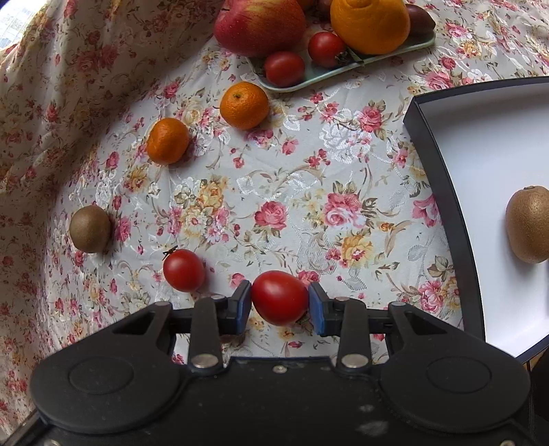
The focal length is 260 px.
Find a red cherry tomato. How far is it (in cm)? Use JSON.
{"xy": [280, 296], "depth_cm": 12.4}
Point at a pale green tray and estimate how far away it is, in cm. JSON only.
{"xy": [318, 70], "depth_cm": 19.2}
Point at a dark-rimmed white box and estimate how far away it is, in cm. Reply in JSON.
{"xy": [480, 137], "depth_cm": 15.5}
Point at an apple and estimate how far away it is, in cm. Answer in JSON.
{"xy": [260, 24], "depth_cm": 14.8}
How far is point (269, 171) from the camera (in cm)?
20.0
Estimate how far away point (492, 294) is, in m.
0.15
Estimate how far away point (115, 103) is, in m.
0.26
